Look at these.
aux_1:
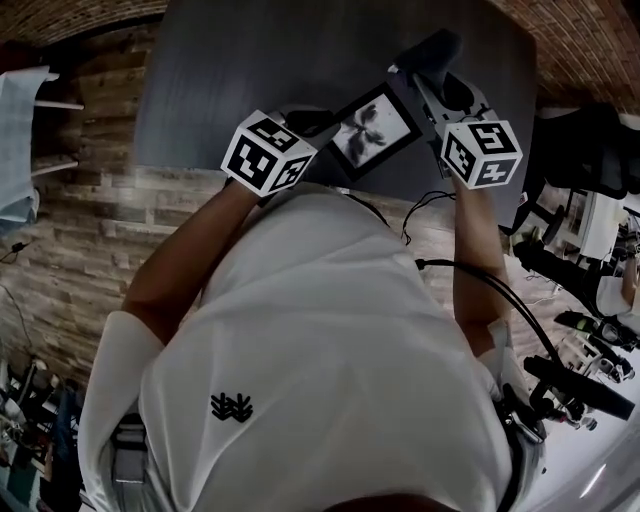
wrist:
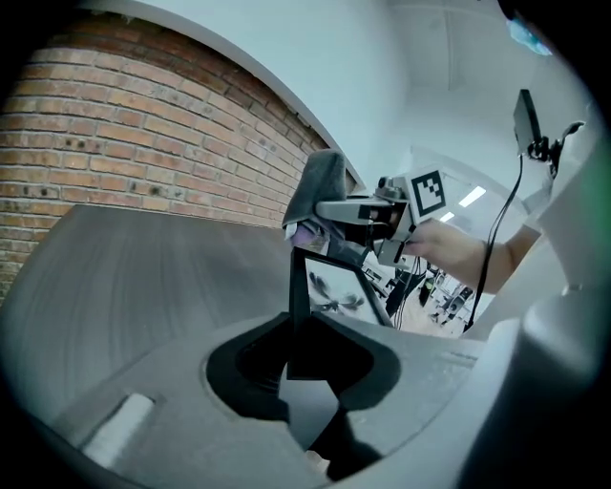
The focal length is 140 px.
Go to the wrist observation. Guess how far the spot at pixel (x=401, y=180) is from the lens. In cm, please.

Maybe 16.8 centimeters.

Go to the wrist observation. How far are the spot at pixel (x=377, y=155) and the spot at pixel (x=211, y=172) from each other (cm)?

Around 142.9 centimeters, point to point.

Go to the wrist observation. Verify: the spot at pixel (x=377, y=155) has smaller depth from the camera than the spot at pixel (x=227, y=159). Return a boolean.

False

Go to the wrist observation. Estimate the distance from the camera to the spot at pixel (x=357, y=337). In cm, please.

The depth is 6.9 centimeters.

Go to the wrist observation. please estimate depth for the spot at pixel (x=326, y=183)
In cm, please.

Estimated at 19.6 centimeters.

